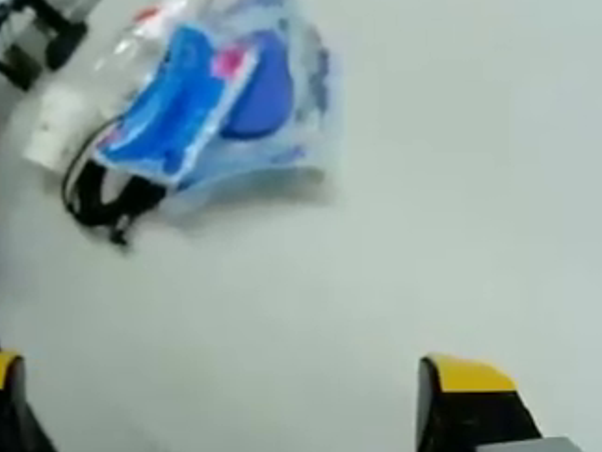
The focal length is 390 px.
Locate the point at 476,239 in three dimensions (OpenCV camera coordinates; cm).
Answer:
(8.7, 0.8, 18.0)

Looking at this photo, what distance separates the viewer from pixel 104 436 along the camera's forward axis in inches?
8.09

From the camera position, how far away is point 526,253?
6.57 inches

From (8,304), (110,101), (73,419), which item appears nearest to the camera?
(73,419)

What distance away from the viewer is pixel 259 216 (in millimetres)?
234

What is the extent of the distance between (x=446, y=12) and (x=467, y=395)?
0.25 m

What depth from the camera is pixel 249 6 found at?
0.999ft

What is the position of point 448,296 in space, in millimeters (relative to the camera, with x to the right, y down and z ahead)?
(70, 34, 175)

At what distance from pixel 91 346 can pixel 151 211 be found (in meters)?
0.11

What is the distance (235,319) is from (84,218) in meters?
0.15

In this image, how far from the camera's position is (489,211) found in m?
0.18

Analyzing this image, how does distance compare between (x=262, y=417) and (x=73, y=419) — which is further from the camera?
(x=73, y=419)

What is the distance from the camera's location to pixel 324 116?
0.809ft

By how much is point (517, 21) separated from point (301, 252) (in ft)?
0.70

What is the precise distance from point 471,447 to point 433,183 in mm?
150

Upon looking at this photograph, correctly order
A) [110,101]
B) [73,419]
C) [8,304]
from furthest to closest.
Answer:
[110,101]
[8,304]
[73,419]

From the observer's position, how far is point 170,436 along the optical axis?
19.3 cm

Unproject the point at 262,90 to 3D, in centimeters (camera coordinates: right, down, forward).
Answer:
(-2.5, -9.5, 26.3)

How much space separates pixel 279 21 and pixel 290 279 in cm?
21.0

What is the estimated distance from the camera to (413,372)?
0.548ft

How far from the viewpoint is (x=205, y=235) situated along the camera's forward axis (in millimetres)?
244

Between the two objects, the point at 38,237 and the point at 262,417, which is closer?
the point at 262,417

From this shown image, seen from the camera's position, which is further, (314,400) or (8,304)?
(8,304)
